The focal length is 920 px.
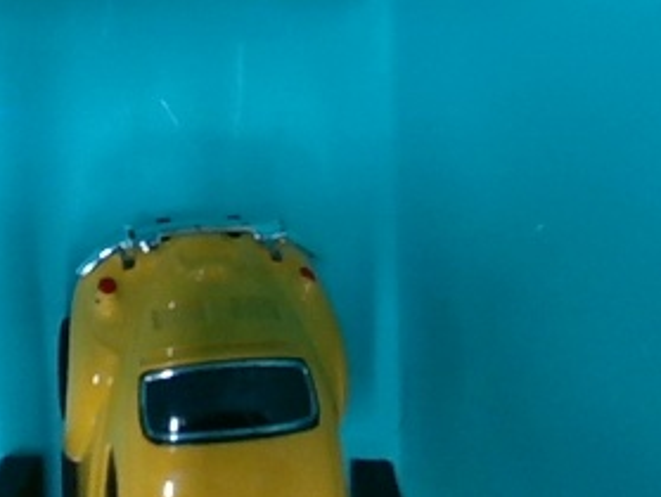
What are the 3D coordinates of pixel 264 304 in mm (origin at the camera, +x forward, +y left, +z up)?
(138, 10, -8)

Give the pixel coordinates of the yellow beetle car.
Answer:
(207, 469)

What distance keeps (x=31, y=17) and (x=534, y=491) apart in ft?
0.366

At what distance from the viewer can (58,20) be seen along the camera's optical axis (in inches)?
5.67

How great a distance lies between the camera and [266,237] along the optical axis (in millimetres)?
149

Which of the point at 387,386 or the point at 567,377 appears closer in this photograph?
the point at 567,377

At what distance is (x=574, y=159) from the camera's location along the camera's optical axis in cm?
13.1

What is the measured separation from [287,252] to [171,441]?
37mm

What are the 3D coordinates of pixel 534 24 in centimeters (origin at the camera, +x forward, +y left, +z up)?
(13.2, -2.9, 3.2)

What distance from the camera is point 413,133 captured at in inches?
6.37

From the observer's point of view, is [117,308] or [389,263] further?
[389,263]

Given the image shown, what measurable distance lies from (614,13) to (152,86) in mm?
74

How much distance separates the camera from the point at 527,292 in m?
0.146

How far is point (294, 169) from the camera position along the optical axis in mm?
162

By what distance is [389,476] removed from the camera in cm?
15.6

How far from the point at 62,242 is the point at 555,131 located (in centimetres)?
8.1

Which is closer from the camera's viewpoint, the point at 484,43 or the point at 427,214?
the point at 484,43

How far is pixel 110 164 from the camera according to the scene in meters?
0.152
